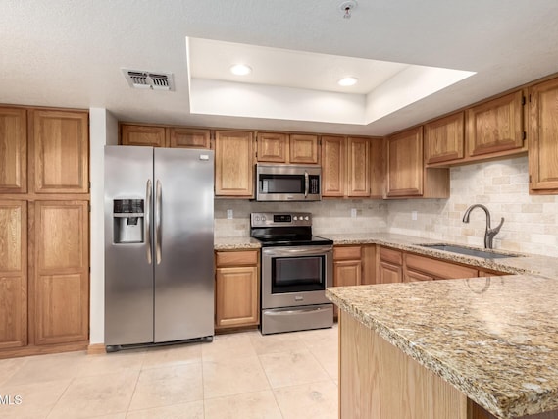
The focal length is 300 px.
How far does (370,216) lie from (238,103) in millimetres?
2300

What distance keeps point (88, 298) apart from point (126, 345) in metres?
0.54

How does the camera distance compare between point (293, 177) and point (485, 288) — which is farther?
point (293, 177)

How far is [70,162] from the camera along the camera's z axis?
98.8 inches

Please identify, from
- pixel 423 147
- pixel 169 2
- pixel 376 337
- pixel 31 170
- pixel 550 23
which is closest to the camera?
pixel 376 337

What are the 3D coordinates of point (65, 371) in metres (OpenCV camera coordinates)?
(-1.65, 1.25, 2.21)

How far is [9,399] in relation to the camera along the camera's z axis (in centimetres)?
188

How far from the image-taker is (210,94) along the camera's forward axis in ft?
8.91

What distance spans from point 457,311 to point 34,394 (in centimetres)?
258

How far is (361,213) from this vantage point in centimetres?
399

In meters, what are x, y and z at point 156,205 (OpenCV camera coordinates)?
(-1.05, -0.03, 2.50)

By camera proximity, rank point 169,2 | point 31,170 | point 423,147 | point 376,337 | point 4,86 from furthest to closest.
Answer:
point 423,147 → point 31,170 → point 4,86 → point 169,2 → point 376,337

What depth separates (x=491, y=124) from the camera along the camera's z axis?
2.41 meters

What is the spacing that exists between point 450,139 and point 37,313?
3.94m

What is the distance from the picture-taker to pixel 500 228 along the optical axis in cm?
264

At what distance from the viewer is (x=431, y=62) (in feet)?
6.12

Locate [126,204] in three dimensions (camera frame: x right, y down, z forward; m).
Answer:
(-1.31, -0.04, 2.48)

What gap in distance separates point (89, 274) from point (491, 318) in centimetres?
283

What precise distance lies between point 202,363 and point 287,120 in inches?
91.2

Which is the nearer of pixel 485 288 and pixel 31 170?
pixel 485 288

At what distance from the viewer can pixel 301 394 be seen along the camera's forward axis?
78.6 inches

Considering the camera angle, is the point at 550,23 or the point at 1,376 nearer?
the point at 550,23

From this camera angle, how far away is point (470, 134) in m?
2.58
